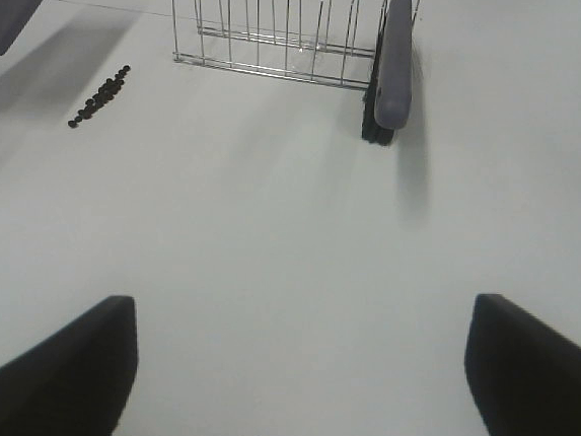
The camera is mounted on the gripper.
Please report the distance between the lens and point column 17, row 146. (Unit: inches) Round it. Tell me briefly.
Roughly 21 in from the viewpoint.
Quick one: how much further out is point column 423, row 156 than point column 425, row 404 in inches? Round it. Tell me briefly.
Close to 7 in.
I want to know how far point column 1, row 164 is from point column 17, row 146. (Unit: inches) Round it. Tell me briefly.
1 in or so.
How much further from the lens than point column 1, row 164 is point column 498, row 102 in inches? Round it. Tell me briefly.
Point column 498, row 102 is 4 in farther back.
